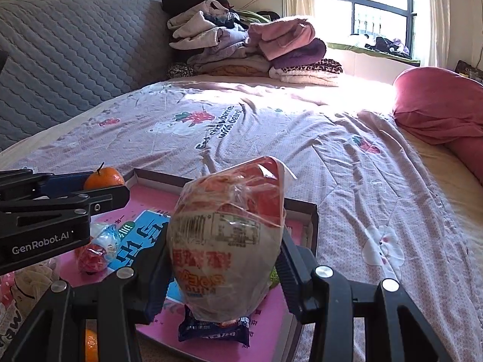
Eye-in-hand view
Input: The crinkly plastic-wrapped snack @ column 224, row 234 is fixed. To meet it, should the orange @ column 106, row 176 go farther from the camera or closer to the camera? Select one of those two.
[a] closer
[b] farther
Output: a
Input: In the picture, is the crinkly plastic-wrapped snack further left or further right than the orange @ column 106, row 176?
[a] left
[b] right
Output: b
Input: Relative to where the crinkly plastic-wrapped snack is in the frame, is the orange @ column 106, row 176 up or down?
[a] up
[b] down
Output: a
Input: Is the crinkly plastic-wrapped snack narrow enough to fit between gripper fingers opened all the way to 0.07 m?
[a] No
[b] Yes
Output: b
